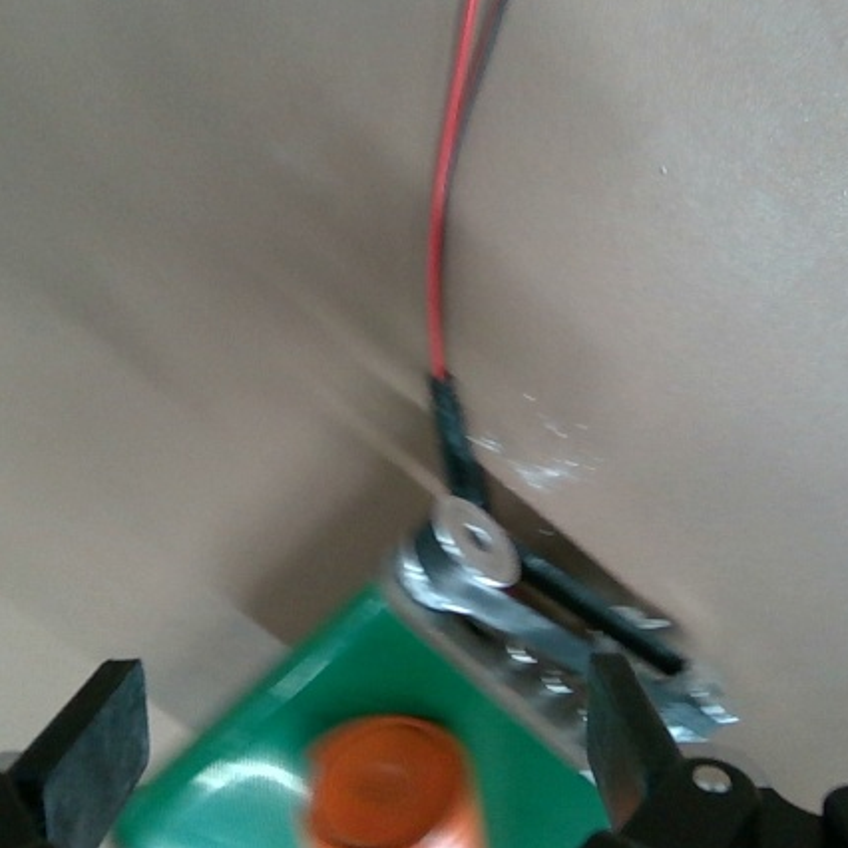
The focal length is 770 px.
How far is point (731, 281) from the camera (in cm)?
22.6
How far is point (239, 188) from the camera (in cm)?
24.0
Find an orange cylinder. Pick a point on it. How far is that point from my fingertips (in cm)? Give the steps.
Where the fingertips would meet: at (370, 676), depth ≈ 16.4 cm
Orange cylinder: at (393, 785), depth ≈ 22.8 cm
Forward = object depth − fingertip depth = 22.8 − 16.4 = 6.4 cm
Right of the fingertips ≈ 0.3 cm
Down from the fingertips ≈ 5.7 cm
Total distance = √(forward² + right² + down²) = √(6.4² + 0.3² + 5.7²) = 8.6 cm
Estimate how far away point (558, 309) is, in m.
0.238
